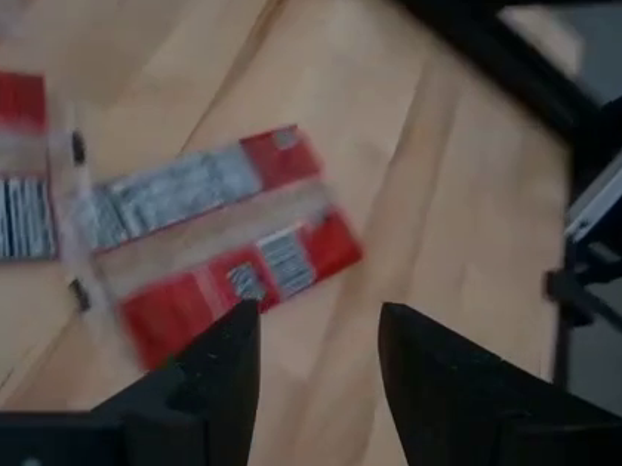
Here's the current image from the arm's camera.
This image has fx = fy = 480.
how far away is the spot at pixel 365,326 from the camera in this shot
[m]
About 0.317 metres.

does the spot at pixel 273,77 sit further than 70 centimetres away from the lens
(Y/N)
N

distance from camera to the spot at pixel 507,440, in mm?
It's roughly 59 millimetres from the lens.

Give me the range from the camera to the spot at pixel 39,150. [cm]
Depth: 24.6 centimetres.

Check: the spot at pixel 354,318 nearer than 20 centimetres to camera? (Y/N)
N

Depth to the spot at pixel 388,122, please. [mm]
Roughly 398 millimetres from the viewpoint.

